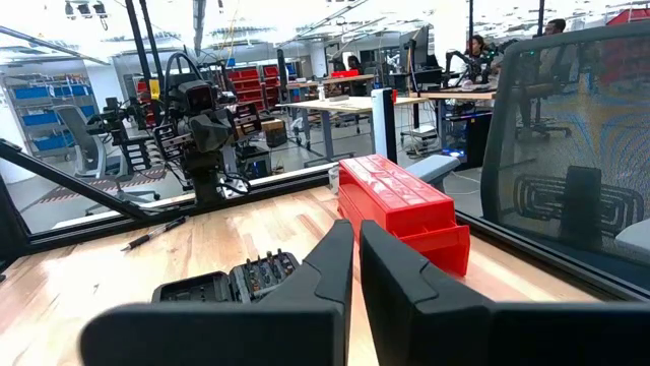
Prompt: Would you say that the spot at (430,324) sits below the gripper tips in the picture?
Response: yes

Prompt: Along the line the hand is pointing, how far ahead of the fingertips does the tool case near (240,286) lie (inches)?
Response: 9 in

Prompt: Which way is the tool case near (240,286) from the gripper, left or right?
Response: left

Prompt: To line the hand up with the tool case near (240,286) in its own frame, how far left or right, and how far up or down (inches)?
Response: left: 4 in / down: 8 in

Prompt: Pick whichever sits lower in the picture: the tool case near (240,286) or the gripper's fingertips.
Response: the tool case near (240,286)

